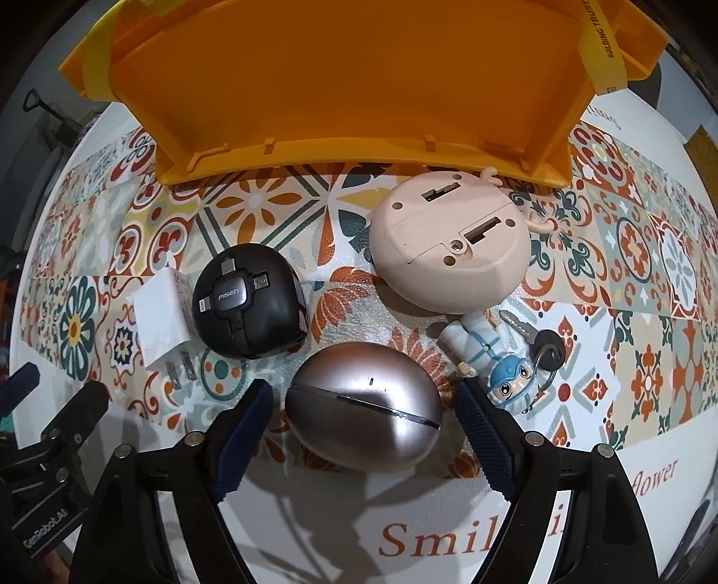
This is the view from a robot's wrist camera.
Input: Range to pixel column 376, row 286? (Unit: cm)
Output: 13.3 cm.
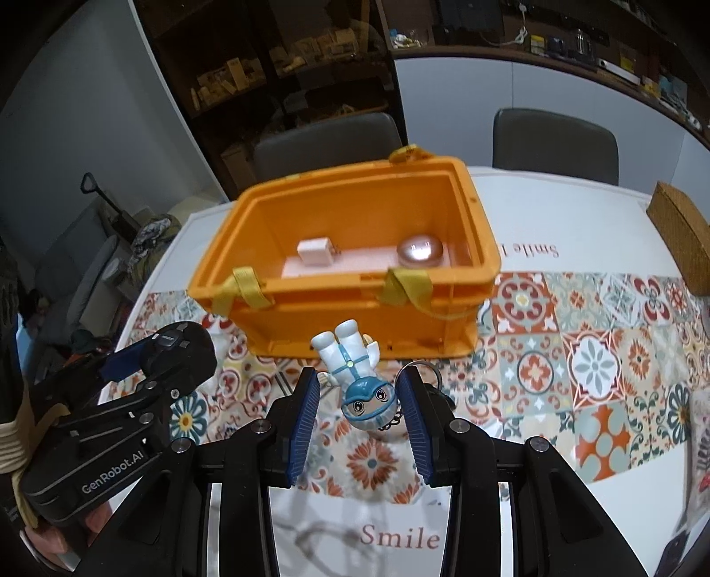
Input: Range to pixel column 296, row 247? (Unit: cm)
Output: 41.3 cm.
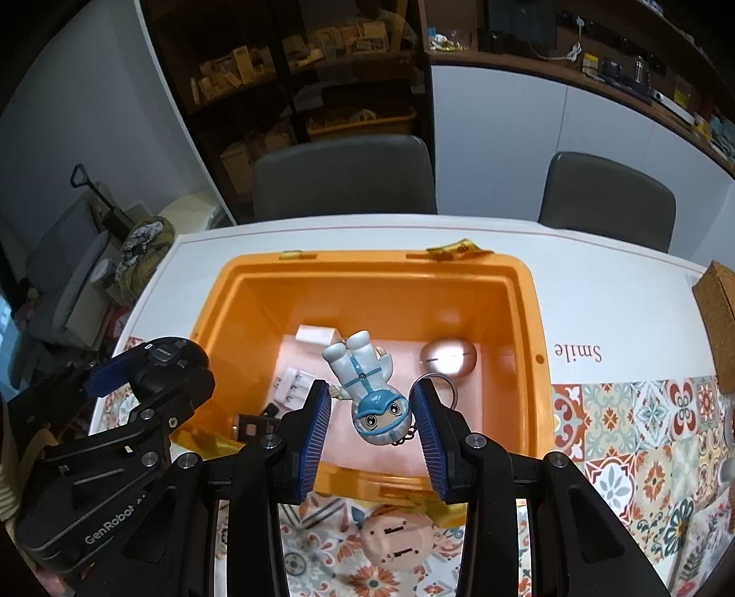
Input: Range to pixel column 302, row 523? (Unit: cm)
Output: 24.6 cm.
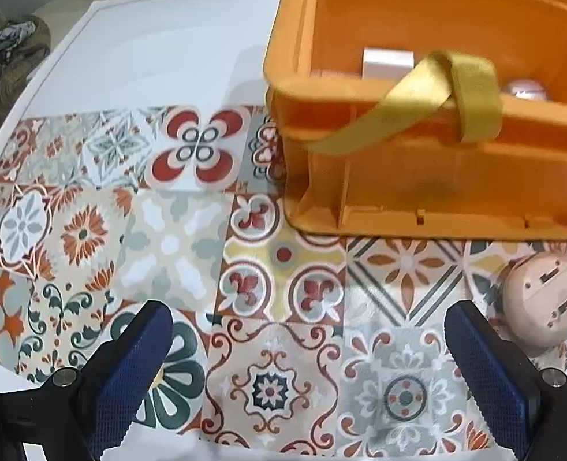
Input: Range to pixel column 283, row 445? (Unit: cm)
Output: 20.6 cm.
